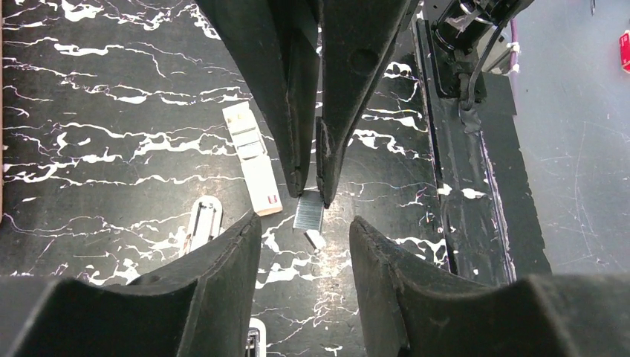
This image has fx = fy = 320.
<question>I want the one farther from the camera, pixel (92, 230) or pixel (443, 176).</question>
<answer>pixel (443, 176)</answer>
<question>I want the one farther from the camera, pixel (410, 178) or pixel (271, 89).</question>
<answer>pixel (410, 178)</answer>
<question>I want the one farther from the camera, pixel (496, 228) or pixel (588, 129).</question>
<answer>pixel (588, 129)</answer>
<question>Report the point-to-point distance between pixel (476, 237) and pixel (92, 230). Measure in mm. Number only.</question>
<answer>395</answer>
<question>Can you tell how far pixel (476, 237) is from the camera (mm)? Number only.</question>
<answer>363</answer>
